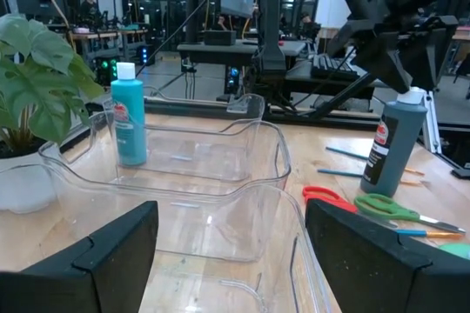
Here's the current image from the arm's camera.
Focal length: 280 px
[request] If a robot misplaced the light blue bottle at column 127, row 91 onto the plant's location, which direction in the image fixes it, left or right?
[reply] right
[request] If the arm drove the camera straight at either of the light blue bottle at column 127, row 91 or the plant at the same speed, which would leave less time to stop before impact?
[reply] the plant
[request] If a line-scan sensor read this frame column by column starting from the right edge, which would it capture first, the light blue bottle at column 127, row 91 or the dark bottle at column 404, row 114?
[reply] the dark bottle
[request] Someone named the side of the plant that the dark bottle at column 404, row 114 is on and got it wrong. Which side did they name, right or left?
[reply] left
